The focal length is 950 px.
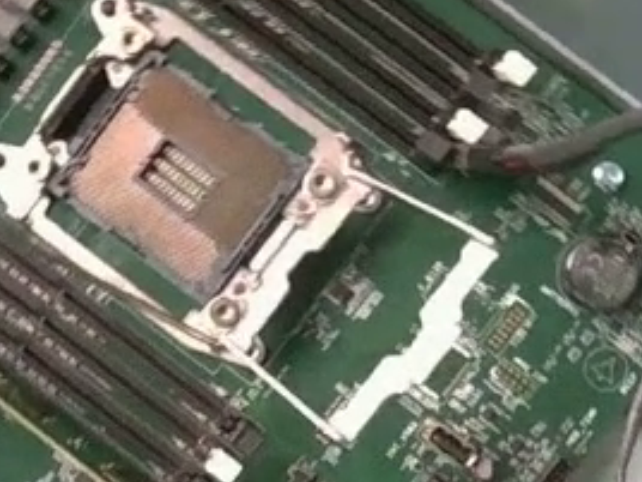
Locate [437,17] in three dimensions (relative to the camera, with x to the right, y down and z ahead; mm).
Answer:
(33, -63, 283)

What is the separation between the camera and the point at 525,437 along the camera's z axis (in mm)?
277

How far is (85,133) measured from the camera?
0.925ft

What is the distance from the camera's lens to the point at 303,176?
0.280 meters

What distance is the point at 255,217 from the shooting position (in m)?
0.279

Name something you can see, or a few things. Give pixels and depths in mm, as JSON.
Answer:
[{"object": "empty processor socket", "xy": [156, 171], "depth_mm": 282}, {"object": "motherboard", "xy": [480, 341], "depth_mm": 280}]

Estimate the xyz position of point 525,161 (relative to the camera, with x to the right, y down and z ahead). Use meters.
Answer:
(0.051, -0.019, 0.249)

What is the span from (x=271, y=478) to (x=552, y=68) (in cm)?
14.5

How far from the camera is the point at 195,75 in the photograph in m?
0.286

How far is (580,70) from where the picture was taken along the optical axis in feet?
0.928

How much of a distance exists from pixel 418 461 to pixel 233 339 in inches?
2.58

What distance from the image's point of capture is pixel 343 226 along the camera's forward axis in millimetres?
282

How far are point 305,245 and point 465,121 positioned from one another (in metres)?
0.055

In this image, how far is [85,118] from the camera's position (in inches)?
11.18

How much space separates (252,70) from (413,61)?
0.047 m
